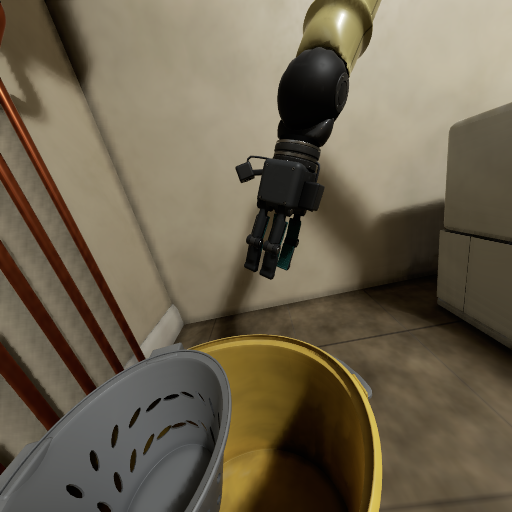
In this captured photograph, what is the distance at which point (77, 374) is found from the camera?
1.340 feet

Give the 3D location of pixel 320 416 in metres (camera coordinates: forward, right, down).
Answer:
(0.304, 0.100, 0.250)

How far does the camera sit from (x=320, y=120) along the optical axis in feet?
0.786

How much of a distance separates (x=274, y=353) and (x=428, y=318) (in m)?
0.590

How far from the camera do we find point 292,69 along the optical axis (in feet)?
0.726

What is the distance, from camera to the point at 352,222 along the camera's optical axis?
0.760 meters

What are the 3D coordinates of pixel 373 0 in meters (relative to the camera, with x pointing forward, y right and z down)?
(0.216, 0.130, -0.282)

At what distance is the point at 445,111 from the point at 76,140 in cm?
116.4

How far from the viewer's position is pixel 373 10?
22.2 cm

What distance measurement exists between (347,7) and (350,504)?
632mm

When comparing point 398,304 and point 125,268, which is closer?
point 125,268

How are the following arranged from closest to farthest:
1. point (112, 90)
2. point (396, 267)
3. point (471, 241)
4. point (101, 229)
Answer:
point (471, 241)
point (101, 229)
point (112, 90)
point (396, 267)

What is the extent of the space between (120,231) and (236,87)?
61.1cm

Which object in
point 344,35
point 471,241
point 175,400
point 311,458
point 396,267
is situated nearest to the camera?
point 344,35

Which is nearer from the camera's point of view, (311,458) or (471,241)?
(311,458)

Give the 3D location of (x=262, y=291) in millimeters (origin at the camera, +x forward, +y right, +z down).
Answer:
(856, 28, 155)

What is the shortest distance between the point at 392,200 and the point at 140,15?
1.004 metres

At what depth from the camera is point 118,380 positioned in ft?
0.924

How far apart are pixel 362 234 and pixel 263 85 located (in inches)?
24.71

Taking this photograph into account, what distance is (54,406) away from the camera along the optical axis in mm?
388

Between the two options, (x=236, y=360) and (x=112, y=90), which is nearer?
(x=236, y=360)

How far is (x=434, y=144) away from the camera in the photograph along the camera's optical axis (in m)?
0.675

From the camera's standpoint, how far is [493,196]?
1.418 ft
